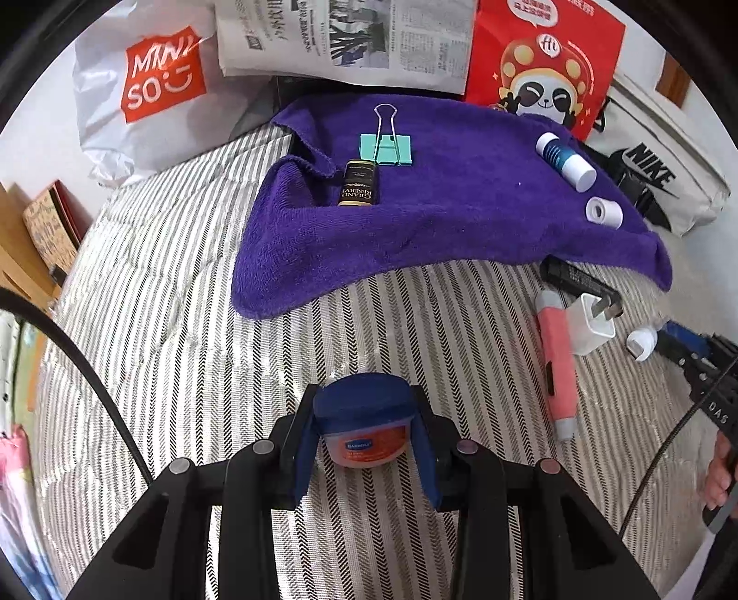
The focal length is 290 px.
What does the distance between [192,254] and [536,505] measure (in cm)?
21.9

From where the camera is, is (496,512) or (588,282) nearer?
(496,512)

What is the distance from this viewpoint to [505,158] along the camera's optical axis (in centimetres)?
24.6

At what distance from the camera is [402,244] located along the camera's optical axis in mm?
150

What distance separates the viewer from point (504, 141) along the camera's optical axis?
26.8cm

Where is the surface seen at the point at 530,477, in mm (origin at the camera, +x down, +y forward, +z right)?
(52, 63, 49)

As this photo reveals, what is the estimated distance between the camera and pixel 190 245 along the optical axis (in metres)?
0.171

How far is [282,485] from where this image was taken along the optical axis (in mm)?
62

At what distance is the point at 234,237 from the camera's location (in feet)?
0.570

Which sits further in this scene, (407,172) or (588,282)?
(407,172)

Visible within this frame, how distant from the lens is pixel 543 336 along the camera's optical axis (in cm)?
13.9

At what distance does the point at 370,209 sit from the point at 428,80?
0.743ft

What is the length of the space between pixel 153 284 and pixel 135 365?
0.058 m

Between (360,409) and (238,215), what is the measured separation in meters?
0.163

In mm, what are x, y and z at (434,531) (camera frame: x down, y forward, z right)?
(98, 89, 29)

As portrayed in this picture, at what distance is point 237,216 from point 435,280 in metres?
0.145

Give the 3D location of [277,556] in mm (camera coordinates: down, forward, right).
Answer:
(109, 79, -39)

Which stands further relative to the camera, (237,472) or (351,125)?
(351,125)

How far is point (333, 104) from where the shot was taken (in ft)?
0.779

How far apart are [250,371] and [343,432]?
0.060 meters

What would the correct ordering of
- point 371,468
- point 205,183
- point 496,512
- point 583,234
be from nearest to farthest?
point 496,512, point 371,468, point 583,234, point 205,183

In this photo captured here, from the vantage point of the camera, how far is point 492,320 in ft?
0.485

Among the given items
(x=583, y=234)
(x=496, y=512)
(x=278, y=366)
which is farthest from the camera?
(x=583, y=234)
